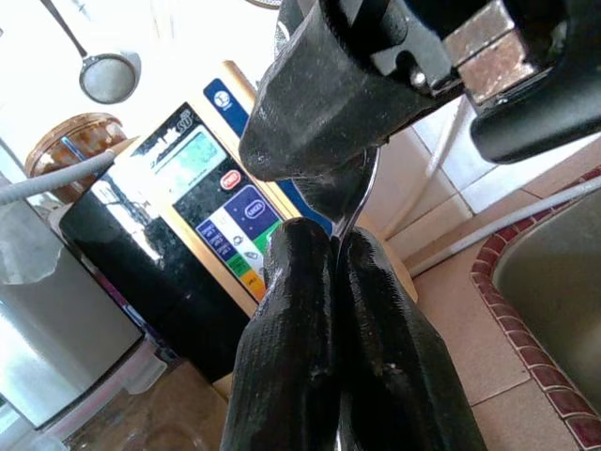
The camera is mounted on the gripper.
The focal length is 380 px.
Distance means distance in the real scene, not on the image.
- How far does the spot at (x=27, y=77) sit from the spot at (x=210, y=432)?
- 52.5 centimeters.
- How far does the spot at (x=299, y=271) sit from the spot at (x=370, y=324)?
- 1.6 centimeters.
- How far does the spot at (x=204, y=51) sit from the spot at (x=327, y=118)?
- 48.3 centimeters.
